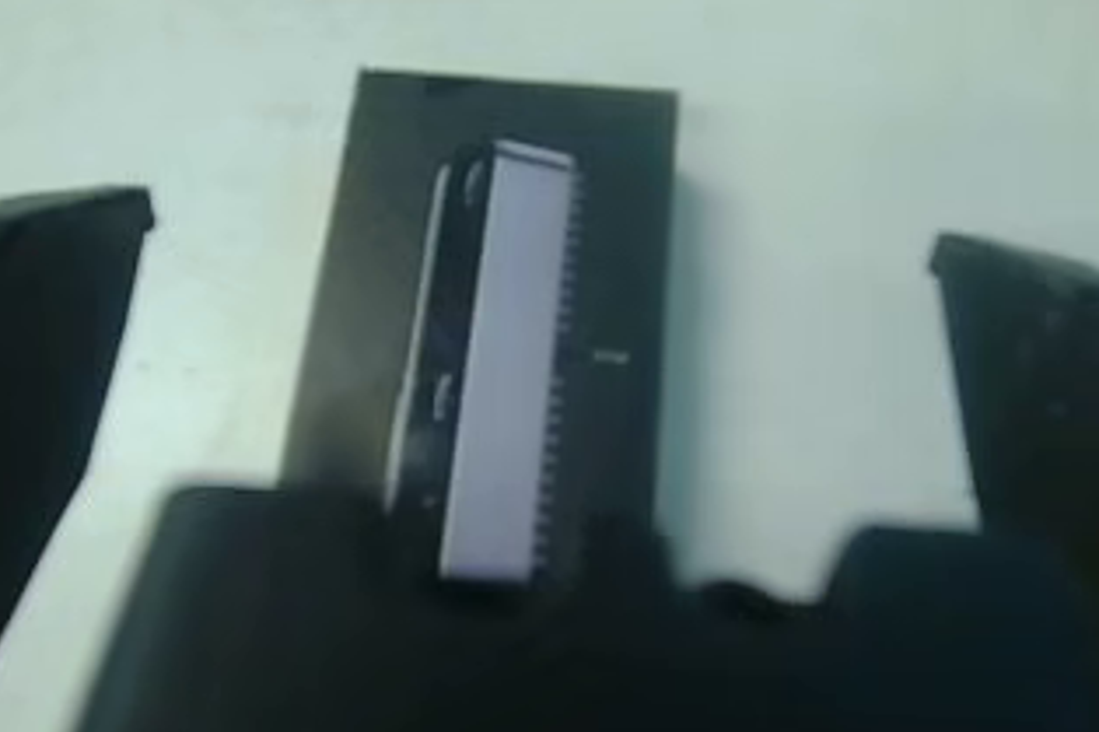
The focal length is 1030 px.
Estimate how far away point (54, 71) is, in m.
0.20
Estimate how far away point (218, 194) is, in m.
0.19
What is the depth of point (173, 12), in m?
0.21
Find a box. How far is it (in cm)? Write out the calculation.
Pixel: (477, 390)
Opposite edges: (313, 318), (658, 344)
Size in pixels = sqrt((658 - 313)**2 + (344 - 318)**2) = 346 px
Actual size ~ 5.2 cm
Distance from the camera = focal length * actual size / size in pixels = 1030 * 5.2 / 346 = 15.5 cm
